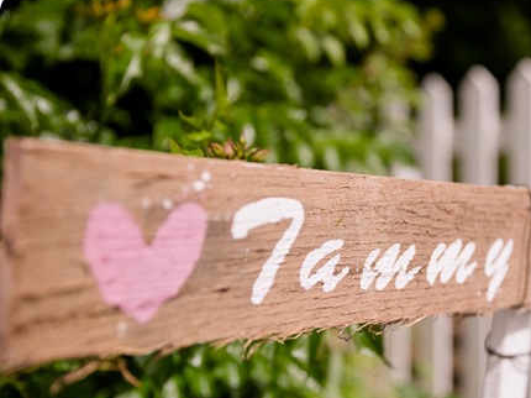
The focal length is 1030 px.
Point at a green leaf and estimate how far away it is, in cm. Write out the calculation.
Pixel: (220, 92)
Opposite edges: (217, 63), (221, 115)
Size in pixels = √((221 − 217)² + (115 − 63)²) = 52 px
Actual size ≈ 4.0 cm
Depth = focal length × actual size ÷ size in pixels = 1030 × 4.0 ÷ 52 = 79.2 cm
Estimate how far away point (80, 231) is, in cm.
59.9
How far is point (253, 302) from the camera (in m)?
0.645
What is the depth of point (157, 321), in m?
0.620
